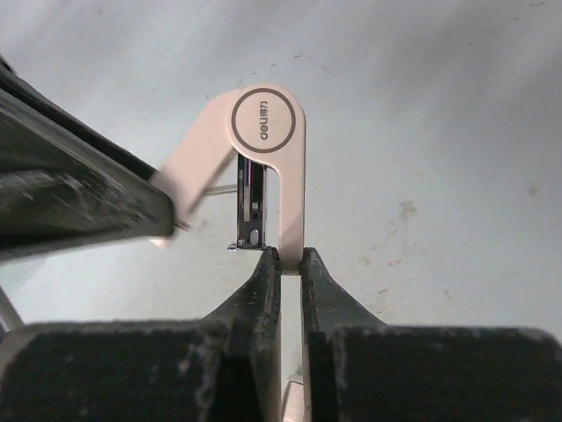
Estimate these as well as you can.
Operator: the spot at 95,191 or the spot at 553,220 nearer to camera
Robot: spot at 95,191
Operator: the spot at 463,287 or the spot at 383,51 nearer to camera
Robot: spot at 463,287
Operator: Depth to the spot at 500,112, please. Report lengths in inches. Leave out the unit.
Robot: 8.8
